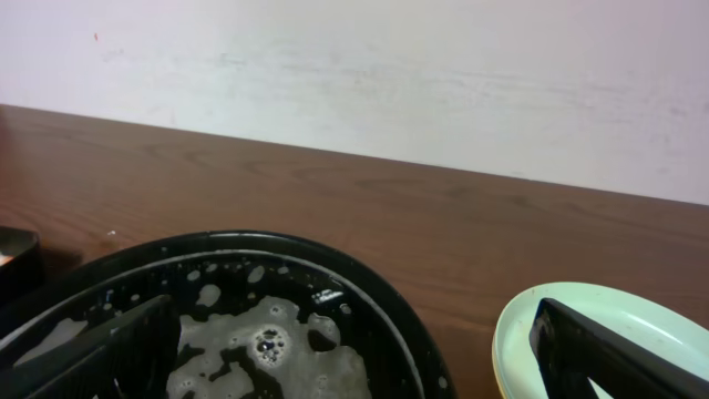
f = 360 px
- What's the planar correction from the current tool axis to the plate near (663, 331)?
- right: 25.1 cm and down: 14.7 cm
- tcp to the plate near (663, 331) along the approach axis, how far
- approx. 14.7 cm
